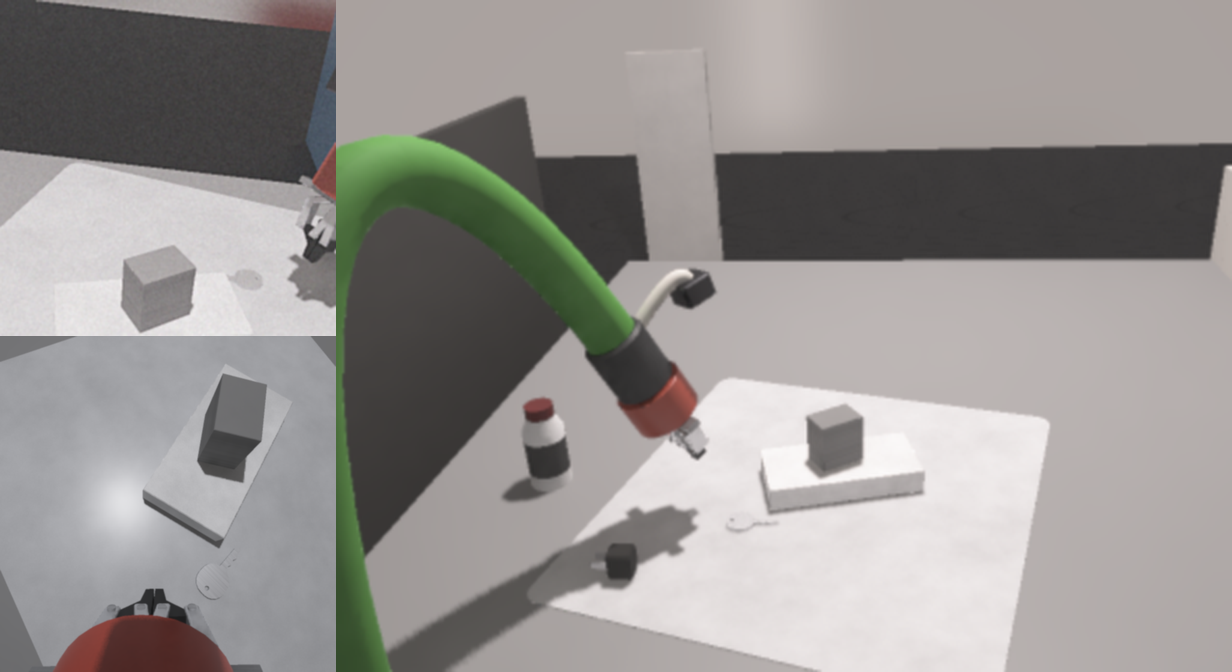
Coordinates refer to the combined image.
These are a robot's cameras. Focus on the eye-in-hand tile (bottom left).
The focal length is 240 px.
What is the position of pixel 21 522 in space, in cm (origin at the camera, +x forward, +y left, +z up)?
(19.9, 12.3, -1.5)

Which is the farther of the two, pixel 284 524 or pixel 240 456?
pixel 284 524

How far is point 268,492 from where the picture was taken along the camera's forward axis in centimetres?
23.2

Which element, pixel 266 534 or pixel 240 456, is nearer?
pixel 240 456

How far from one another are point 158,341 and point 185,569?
0.245m

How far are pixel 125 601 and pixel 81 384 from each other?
21.0cm

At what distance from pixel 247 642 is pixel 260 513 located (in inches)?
4.40

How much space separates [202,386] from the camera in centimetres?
25.4

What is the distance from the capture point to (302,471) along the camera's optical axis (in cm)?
24.2

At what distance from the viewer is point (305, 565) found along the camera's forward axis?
0.714 ft

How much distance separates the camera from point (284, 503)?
0.231 meters

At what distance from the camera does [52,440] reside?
0.220m

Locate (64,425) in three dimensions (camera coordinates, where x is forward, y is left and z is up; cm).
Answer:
(22.5, 9.8, 7.5)

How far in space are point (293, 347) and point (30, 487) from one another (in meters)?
0.329

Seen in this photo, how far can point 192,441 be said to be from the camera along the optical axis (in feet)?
0.685

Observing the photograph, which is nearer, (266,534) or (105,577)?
(105,577)

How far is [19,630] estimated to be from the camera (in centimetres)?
18.0
